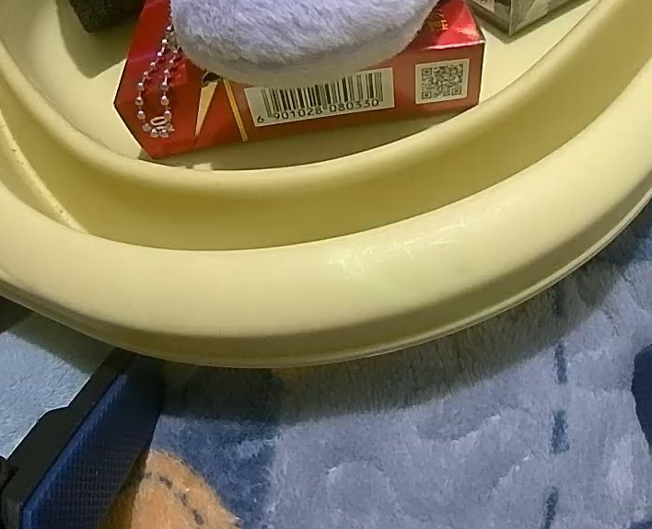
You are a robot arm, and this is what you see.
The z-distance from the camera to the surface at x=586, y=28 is 3.9 in.
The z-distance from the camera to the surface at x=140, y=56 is 5.1 in.
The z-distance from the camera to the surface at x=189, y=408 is 4.2 in.
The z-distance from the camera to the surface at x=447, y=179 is 3.7 in.
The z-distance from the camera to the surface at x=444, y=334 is 3.3 in.
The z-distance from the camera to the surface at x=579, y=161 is 3.1 in.
